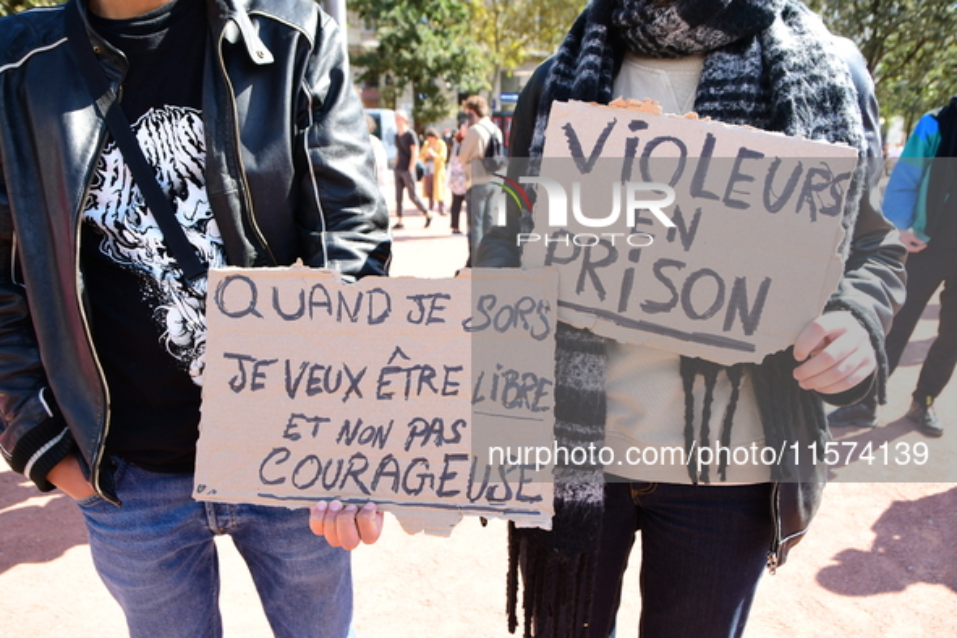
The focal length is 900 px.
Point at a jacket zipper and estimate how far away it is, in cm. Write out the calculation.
Position in the image: (89, 340)
Edge pixels: (102, 496), (119, 97)
Span in the image = √((119 - 102)² + (496 - 97)²) = 399 px
True span ≈ 51.0 cm
Distance = focal length × true span / span in the image = 900 × 51.0 / 399 = 115.0 cm
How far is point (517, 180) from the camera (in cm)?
119.1
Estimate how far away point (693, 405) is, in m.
1.104
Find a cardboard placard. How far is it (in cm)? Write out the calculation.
Position in the image: (376, 392)
Edge pixels: (204, 389), (551, 395)
Span in the image = √((551 - 204)² + (395 - 389)²) = 347 px
True span ≈ 41.4 cm
Distance = focal length × true span / span in the image = 900 × 41.4 / 347 = 107.4 cm
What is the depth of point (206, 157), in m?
1.113
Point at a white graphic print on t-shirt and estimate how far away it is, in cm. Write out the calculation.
Position in the image: (143, 230)
Edge pixels: (149, 110), (198, 382)
Span in the image = √((198 - 149)² + (382 - 110)²) = 276 px
True span ≈ 35.0 cm
Distance = focal length × true span / span in the image = 900 × 35.0 / 276 = 114.1 cm
